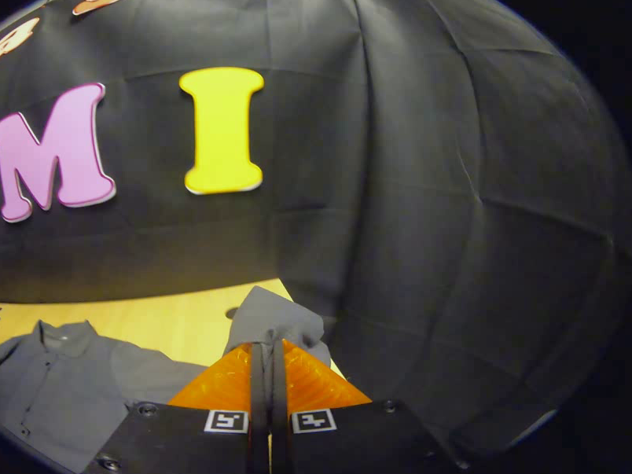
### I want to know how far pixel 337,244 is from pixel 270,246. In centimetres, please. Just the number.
18.1

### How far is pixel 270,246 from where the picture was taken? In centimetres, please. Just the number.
64.0

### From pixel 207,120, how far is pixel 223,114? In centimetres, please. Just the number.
3.6

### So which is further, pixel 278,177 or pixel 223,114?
pixel 278,177

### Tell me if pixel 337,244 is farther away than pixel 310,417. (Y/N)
Y

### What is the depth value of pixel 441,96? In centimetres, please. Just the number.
41.8

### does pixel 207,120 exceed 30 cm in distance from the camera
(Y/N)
Y

